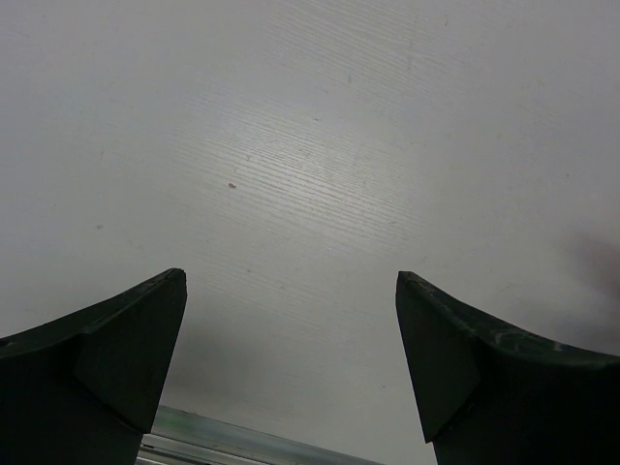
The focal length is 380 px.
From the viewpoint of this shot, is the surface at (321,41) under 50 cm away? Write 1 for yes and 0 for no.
1
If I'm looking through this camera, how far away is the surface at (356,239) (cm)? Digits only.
36.7
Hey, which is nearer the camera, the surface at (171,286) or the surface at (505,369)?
surface at (505,369)
